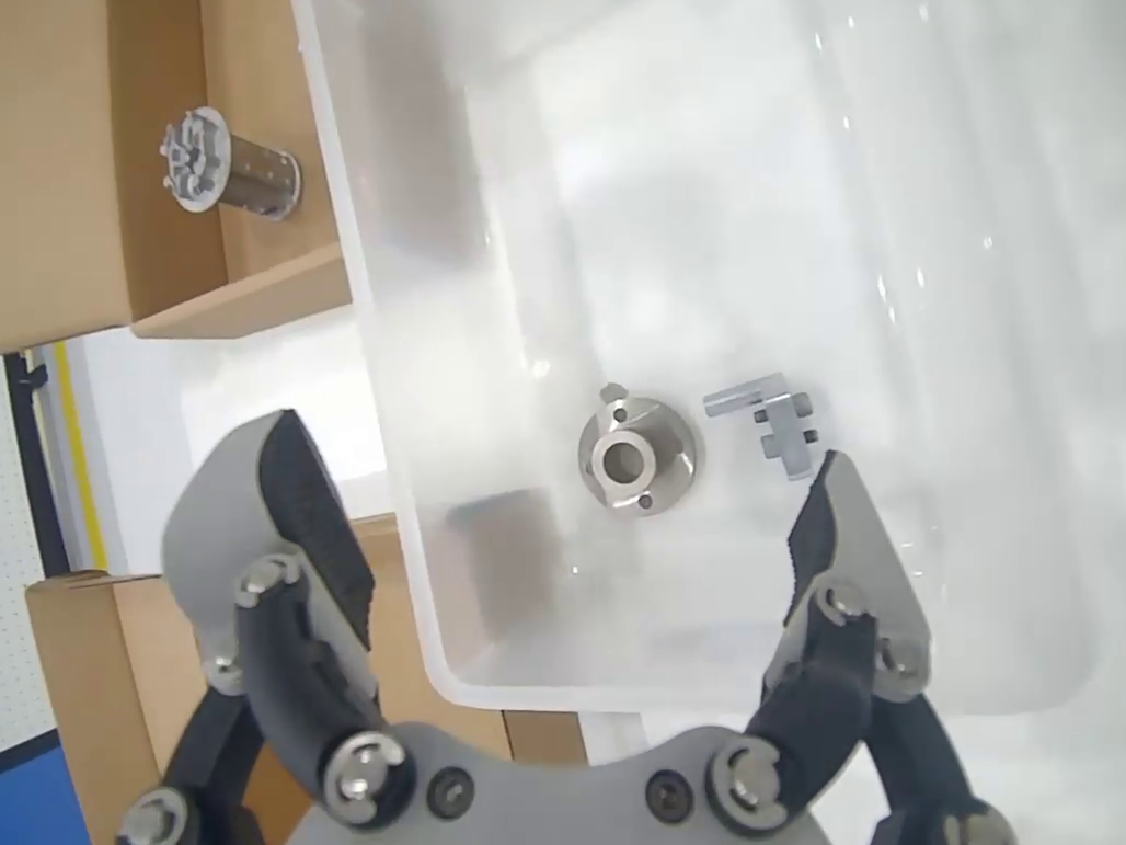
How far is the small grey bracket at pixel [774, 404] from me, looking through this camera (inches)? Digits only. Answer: 8.4
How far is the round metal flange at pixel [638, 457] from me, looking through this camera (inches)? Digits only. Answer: 9.1
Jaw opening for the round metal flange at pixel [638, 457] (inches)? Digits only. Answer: 2.1
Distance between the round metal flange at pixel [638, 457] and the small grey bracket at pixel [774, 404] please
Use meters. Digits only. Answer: 0.060
